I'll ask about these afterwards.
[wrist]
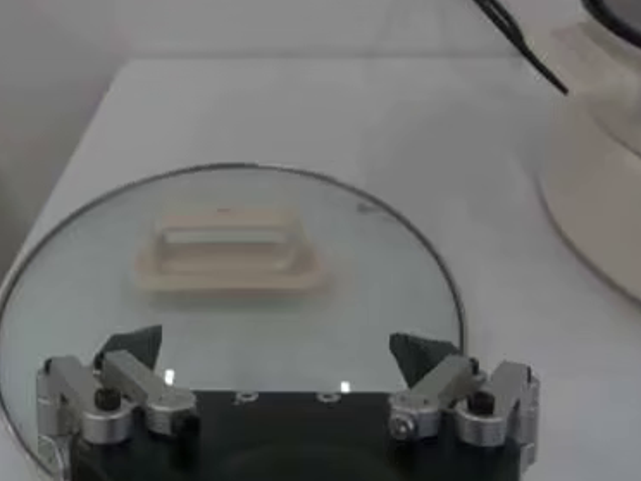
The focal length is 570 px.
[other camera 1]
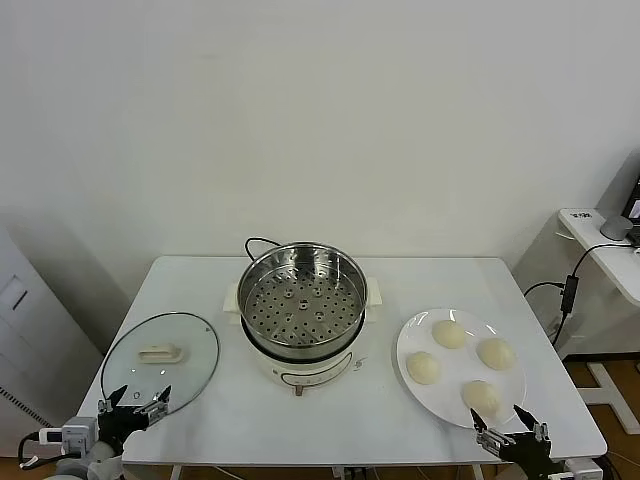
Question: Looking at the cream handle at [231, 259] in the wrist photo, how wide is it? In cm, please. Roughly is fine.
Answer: 5

